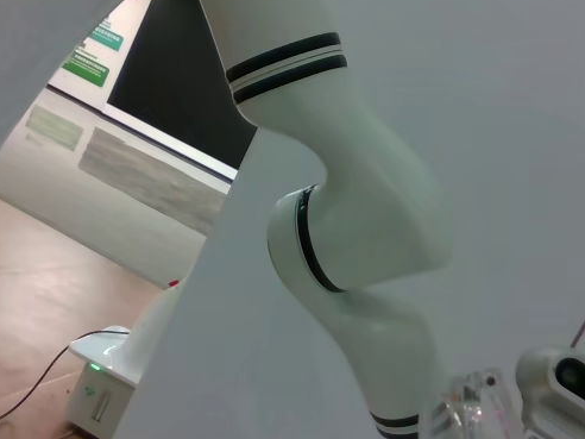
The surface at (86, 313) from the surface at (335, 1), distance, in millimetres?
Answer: 2391 mm
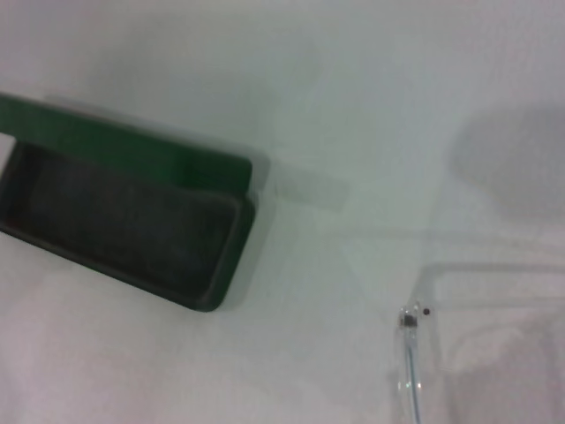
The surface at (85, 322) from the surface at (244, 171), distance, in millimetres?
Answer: 134 mm
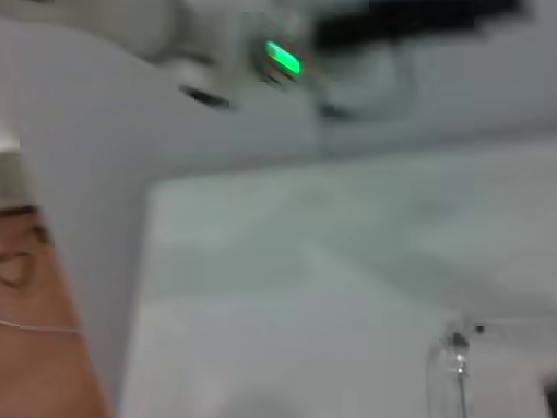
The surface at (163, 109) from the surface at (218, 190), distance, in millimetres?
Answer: 131 mm
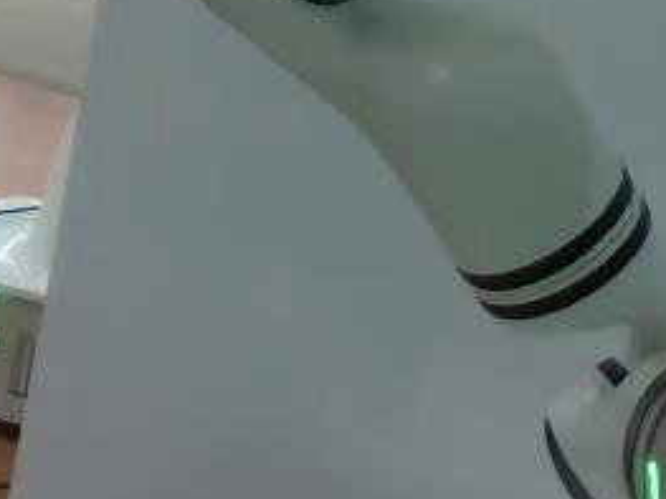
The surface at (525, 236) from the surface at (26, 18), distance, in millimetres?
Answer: 3702 mm
